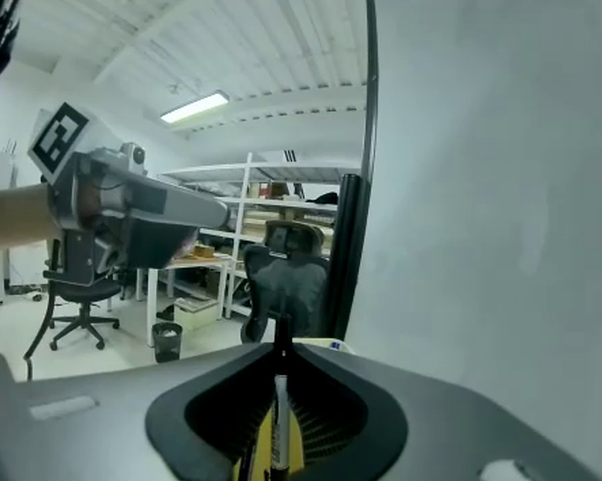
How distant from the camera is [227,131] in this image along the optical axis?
300.7 centimetres

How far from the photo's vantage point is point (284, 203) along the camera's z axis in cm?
204.0

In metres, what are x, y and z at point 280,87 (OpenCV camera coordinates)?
(-0.216, -1.845, 2.125)

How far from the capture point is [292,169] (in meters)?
2.149

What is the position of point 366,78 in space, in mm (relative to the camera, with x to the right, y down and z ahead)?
(715, -1707, 1800)

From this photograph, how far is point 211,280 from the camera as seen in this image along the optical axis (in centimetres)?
237.4

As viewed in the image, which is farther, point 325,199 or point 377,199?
point 325,199

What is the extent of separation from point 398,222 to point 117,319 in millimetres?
2243

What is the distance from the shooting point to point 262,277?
3.464 feet

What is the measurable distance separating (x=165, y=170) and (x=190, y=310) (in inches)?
96.33

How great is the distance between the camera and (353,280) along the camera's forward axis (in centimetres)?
21.5

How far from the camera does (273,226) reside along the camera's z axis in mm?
992

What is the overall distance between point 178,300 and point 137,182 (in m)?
2.193

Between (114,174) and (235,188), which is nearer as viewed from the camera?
(114,174)

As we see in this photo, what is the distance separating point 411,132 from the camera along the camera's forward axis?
0.154m

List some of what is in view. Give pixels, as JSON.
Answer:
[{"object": "thin white-and-black marker", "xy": [279, 430]}]

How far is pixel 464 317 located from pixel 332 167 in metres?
2.031

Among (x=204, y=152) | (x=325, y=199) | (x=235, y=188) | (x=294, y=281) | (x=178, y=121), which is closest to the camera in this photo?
(x=294, y=281)
